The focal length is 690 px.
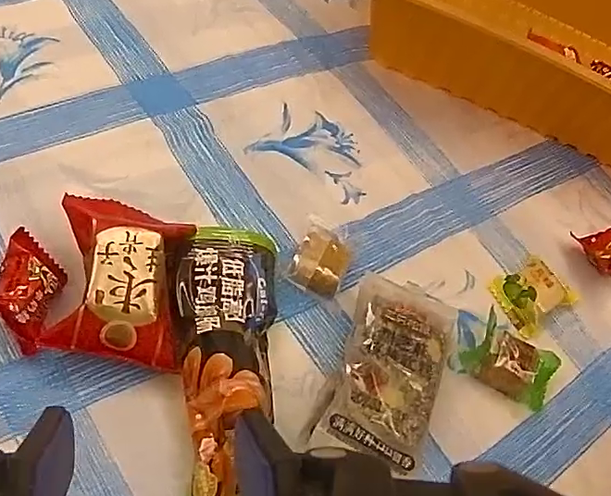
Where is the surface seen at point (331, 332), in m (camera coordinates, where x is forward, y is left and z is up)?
(0.279, -0.011, -0.034)

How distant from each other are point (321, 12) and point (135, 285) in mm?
255

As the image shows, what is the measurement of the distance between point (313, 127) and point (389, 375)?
149 mm

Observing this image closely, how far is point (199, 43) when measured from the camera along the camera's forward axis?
0.368 m

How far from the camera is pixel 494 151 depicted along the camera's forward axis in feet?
1.253

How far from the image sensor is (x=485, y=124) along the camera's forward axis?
0.395 metres

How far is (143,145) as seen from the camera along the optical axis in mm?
311

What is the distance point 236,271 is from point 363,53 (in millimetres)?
197

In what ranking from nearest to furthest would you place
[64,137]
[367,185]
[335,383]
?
[335,383]
[64,137]
[367,185]

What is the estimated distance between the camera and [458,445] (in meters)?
0.265

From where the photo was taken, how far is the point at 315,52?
38.9 cm

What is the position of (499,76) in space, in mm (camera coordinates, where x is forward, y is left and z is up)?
(373, -112, 95)

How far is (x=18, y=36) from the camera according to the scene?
1.097 ft

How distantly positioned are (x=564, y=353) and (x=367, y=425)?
0.413ft

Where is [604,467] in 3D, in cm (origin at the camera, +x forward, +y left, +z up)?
(27.8, -13.8, -9.5)

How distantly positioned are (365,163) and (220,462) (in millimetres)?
179

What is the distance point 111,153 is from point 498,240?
0.193 metres

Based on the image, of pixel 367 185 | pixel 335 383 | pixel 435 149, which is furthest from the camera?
pixel 435 149

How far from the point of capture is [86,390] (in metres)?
0.234

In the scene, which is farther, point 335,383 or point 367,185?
point 367,185

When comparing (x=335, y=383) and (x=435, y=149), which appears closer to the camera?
(x=335, y=383)

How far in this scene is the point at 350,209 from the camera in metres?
0.322

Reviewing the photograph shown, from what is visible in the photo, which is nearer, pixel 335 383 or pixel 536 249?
pixel 335 383
